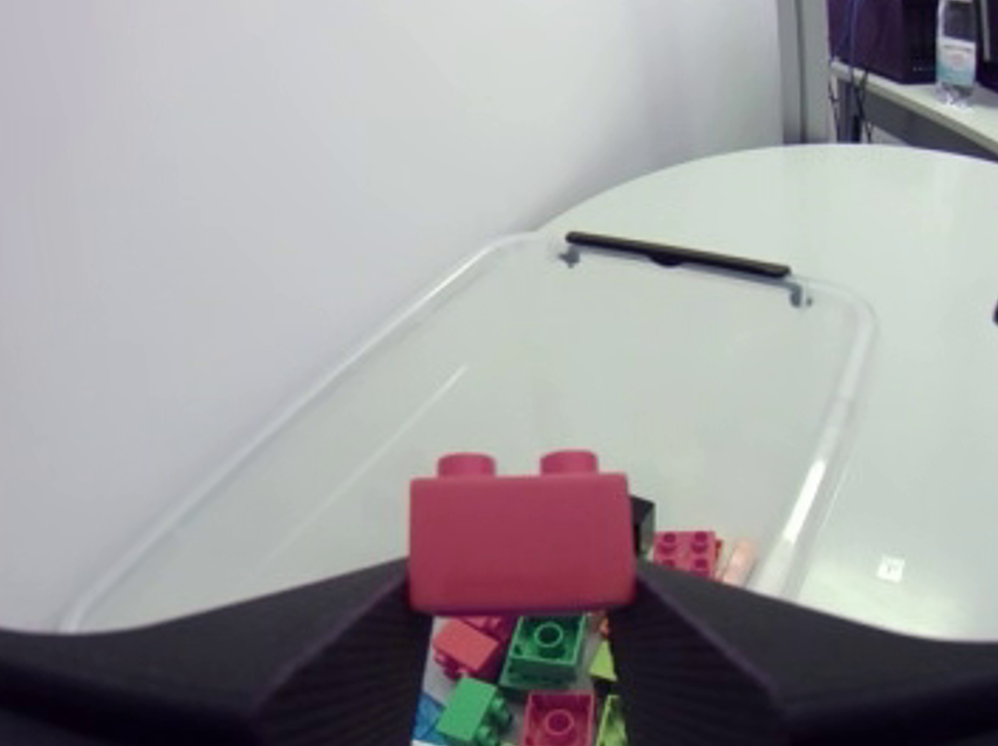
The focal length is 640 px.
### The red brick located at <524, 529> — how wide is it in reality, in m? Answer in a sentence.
In reality, the red brick located at <524, 529> is 0.019 m wide.

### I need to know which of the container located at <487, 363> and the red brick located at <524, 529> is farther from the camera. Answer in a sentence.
Between the container located at <487, 363> and the red brick located at <524, 529>, the object deeper in the scene is the container.

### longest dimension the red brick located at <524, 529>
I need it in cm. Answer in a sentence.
Physically, the red brick located at <524, 529> is about 3.1 cm in length.

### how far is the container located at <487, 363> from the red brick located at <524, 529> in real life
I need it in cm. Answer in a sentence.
Between the red brick located at <524, 529> and the container located at <487, 363>, the distance is 22.7 cm.

